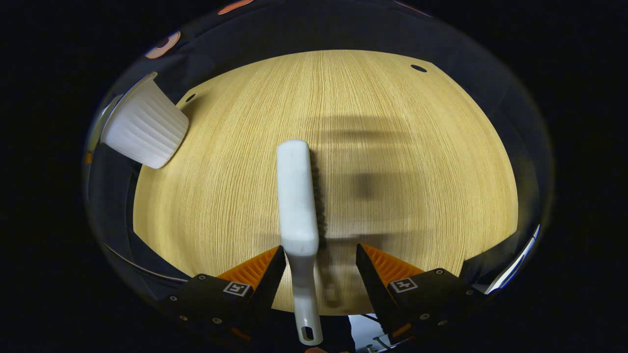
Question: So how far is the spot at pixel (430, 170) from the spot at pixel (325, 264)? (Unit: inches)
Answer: 7.1 in

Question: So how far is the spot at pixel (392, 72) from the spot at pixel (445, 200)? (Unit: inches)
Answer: 12.2 in

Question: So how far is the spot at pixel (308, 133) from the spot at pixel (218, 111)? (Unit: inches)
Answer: 9.3 in

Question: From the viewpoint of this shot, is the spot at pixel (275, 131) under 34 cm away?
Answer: yep

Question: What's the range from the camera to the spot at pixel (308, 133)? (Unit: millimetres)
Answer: 204 mm

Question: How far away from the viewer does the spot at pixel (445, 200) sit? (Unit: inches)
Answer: 5.7 in

